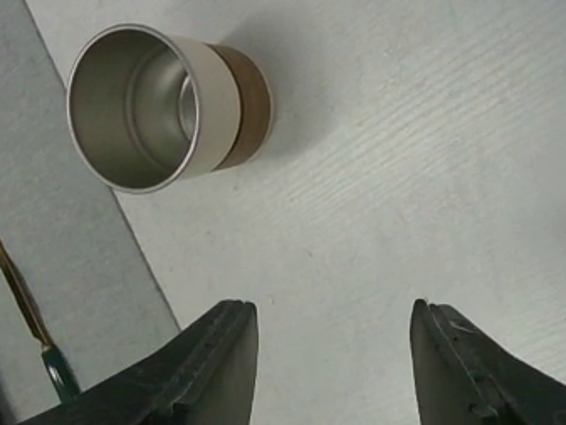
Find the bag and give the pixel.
not in the image
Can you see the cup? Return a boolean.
true
